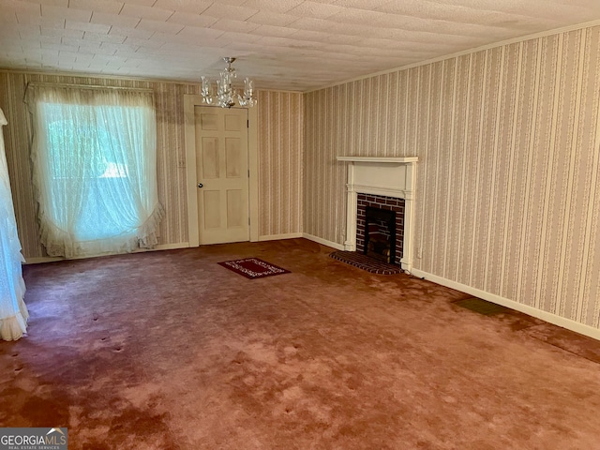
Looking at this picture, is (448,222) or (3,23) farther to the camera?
(448,222)

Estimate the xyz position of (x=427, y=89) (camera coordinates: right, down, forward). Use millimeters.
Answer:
(1336, -1414, 4695)

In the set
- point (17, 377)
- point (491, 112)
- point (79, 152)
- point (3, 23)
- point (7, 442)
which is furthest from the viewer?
point (79, 152)

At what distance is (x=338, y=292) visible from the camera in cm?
441

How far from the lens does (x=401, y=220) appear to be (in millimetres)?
5172

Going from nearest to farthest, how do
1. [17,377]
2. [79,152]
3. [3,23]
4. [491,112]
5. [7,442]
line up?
[7,442] → [17,377] → [3,23] → [491,112] → [79,152]

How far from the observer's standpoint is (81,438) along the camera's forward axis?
2.16 metres

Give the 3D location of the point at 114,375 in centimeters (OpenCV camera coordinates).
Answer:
(-115, 93, 279)

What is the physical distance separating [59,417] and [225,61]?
11.4 ft

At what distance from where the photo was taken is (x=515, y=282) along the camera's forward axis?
13.0 feet

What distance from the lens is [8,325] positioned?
3.29 m

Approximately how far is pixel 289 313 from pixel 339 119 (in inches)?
129

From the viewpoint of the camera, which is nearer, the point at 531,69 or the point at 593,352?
the point at 593,352

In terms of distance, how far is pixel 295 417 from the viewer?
7.70 ft

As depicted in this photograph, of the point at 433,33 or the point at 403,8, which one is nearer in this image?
the point at 403,8

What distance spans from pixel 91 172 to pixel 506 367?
505 cm

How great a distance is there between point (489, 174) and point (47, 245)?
5.09 meters

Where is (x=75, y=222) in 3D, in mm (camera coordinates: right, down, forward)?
(-2803, -29, 5617)

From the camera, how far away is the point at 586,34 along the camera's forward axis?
3.31m

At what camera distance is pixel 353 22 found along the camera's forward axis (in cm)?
326

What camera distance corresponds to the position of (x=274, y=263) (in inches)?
218

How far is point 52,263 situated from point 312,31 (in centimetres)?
421

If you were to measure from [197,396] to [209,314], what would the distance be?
1306 mm
